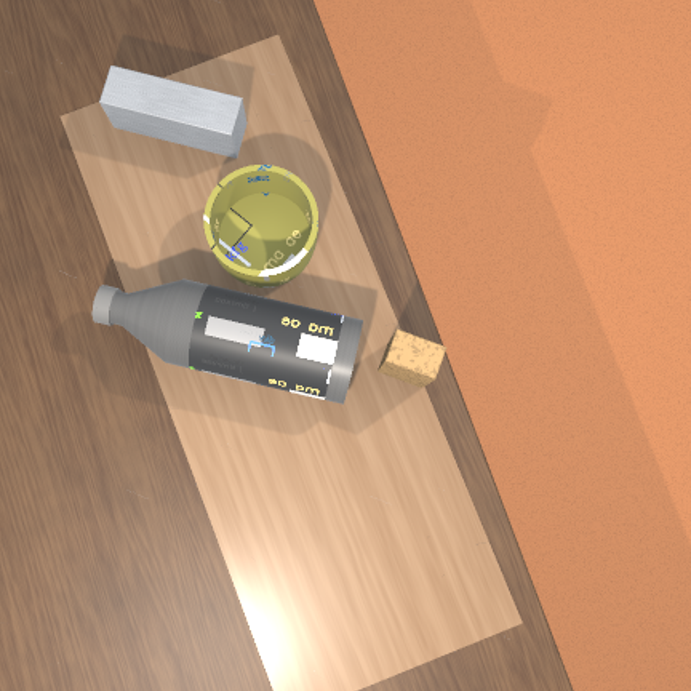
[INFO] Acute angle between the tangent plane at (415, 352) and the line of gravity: 90 degrees
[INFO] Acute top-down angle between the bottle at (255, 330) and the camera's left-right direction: 13 degrees
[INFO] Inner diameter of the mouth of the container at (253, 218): 80 mm
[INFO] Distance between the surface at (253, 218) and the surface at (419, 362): 194 mm
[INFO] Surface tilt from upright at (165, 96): 90 degrees
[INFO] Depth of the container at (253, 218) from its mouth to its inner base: 46 mm
